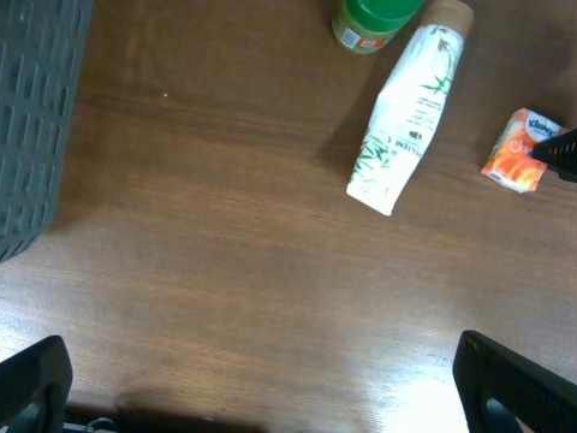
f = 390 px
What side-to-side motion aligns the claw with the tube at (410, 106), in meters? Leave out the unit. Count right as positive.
0.144

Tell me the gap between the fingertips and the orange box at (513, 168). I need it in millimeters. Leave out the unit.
408

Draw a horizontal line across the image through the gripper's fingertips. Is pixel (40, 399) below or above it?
below

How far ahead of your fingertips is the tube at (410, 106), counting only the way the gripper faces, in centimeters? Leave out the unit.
32.7

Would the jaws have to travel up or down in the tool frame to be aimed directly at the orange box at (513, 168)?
down

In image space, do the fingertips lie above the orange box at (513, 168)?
no

